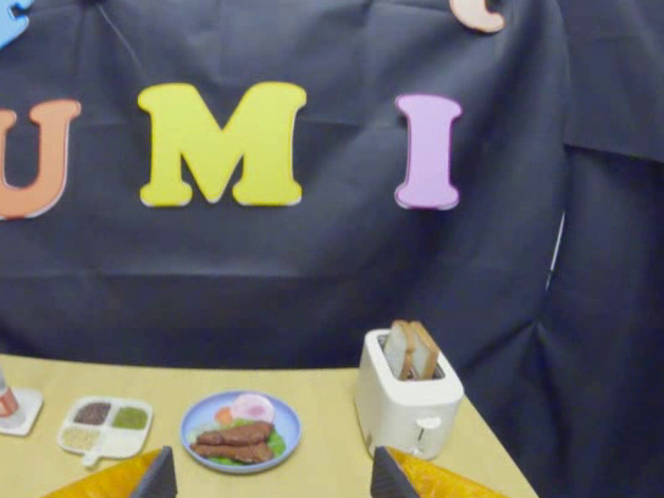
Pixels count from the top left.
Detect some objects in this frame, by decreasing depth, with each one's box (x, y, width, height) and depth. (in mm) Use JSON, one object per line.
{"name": "purple letter", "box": [395, 94, 66, 116], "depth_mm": 837}
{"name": "yellow letter", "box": [138, 82, 168, 124], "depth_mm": 784}
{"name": "blue plate", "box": [181, 391, 120, 84], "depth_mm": 648}
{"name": "bread slice", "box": [383, 320, 30, 60], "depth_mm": 610}
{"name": "grilled meat", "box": [197, 422, 76, 24], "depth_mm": 588}
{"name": "bread slice", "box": [409, 321, 30, 60], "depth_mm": 570}
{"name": "white divided dish", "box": [57, 397, 96, 69], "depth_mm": 557}
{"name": "white toaster", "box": [355, 330, 109, 129], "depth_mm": 502}

